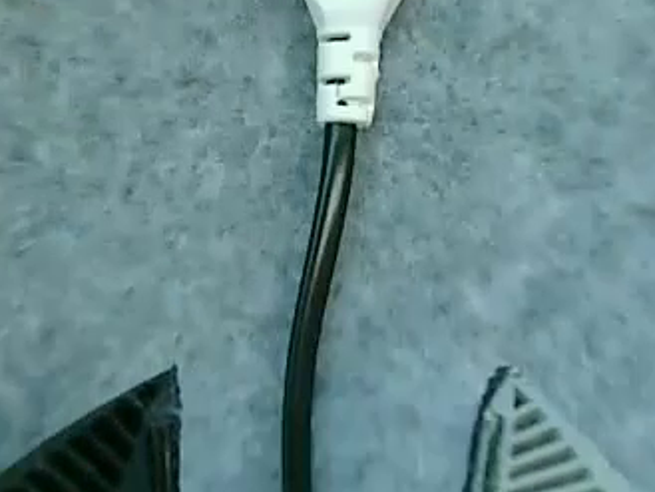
| measured depth of the point at <646, 164> | 149 mm |
| viewer distance to the point at <90, 363> | 158 mm |
| distance camera to the point at <548, 236> | 149 mm |
| the point at <433, 421> distance from the point at <214, 140> | 62 mm |
| depth to the point at <433, 421> | 147 mm |
| distance from camera to the point at <214, 140> | 161 mm |
